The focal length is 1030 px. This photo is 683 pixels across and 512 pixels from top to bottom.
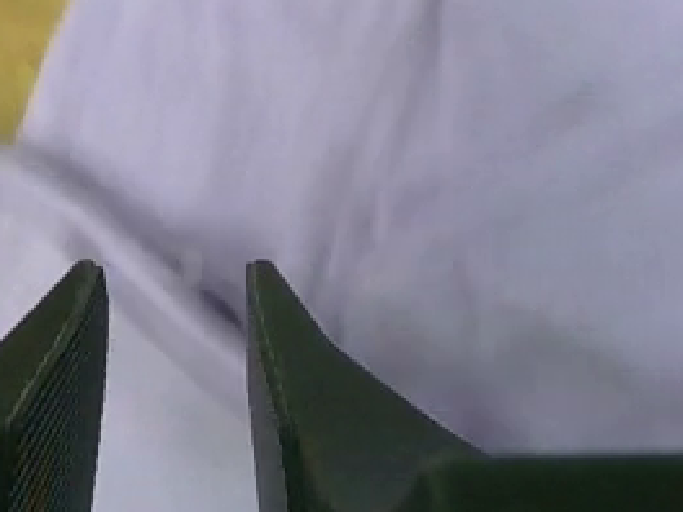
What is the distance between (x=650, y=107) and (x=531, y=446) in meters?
0.067

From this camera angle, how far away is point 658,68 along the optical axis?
0.196m

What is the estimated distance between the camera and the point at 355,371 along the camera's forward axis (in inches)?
4.11

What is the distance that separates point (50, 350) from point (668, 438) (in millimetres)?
127

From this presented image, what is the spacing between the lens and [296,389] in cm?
9.8

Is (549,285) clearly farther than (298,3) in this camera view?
No

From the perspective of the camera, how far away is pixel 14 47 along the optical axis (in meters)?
0.254

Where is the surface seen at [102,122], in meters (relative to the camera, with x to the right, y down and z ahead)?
(-0.058, -0.032, 0.242)

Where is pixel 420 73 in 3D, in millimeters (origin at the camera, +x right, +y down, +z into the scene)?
(16, -38, 213)

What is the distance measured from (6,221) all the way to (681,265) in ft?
0.513

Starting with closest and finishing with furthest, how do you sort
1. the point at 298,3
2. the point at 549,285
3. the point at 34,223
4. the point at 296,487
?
the point at 296,487 → the point at 549,285 → the point at 298,3 → the point at 34,223

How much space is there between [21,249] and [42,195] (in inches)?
0.58

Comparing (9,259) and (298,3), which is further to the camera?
(9,259)

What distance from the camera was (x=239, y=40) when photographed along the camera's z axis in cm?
22.8

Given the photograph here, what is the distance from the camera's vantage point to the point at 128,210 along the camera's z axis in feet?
0.787

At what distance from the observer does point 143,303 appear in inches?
9.21

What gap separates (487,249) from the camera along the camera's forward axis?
8.13 inches

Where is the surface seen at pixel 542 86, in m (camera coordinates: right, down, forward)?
(0.039, -0.033, 0.203)

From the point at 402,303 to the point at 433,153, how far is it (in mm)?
31

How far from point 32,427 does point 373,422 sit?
0.030 meters

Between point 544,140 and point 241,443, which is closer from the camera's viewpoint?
point 544,140

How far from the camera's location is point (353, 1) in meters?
0.218

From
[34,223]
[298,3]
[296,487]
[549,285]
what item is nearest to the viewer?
[296,487]
